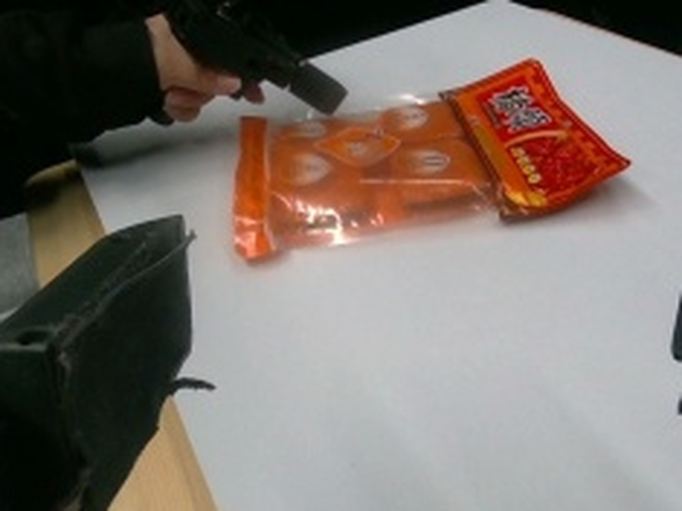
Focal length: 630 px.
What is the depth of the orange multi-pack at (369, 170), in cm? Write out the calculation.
True size ≈ 25.3 cm
Opposite edges: (235, 198), (587, 126)
Size in the image = sqrt((587 - 235)^2 + (198 - 126)^2) = 359 px
Distance from the camera = focal length * true size / size in the image = 630 * 25.3 / 359 = 44.4 cm
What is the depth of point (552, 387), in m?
0.30
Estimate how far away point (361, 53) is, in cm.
64.1
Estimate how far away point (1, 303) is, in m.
1.38
